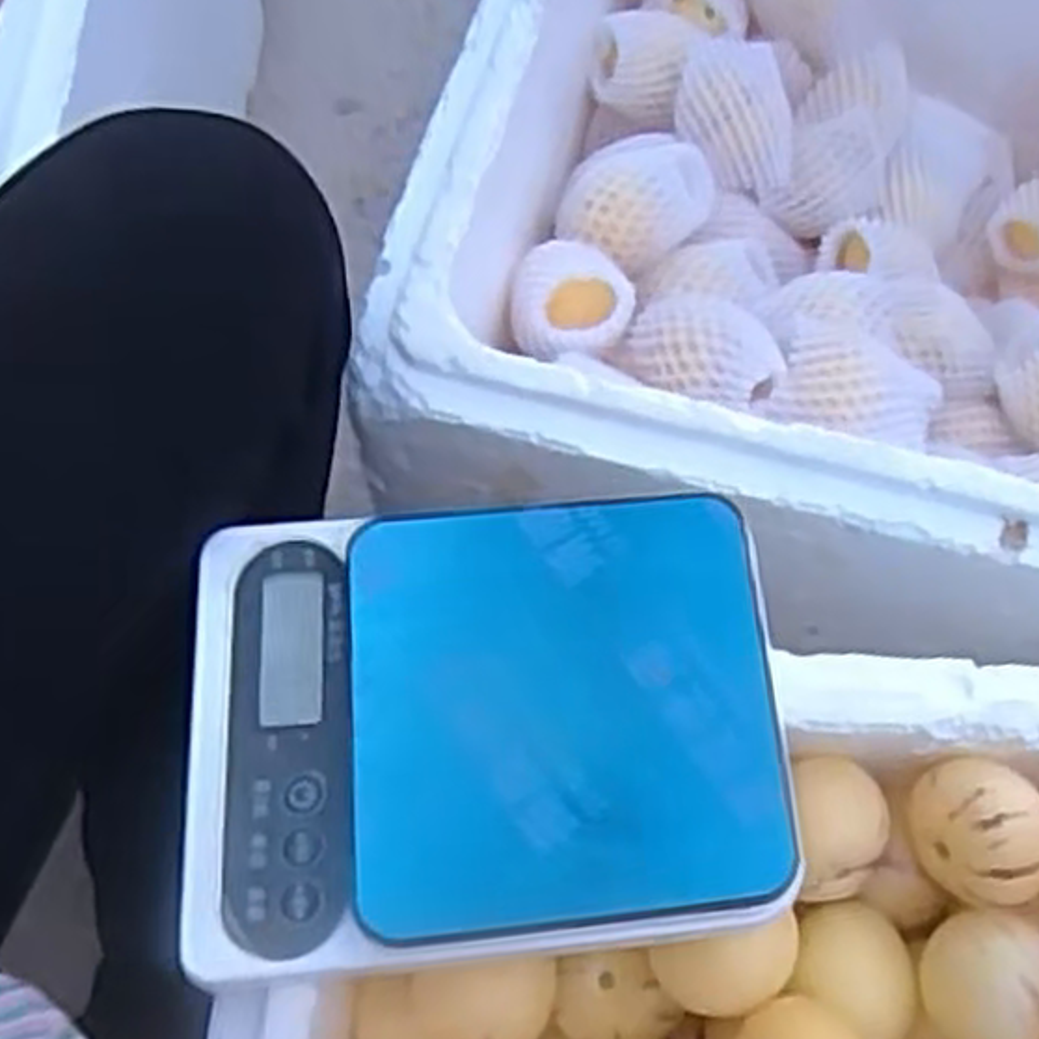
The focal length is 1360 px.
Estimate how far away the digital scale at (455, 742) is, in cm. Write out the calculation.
Endpoints: (190, 750), (789, 750)
True size ≈ 17.2 cm
Size in pixels = 789 - 190 = 599 px
Depth = focal length * true size / size in pixels = 1360 * 17.2 / 599 = 39.1 cm
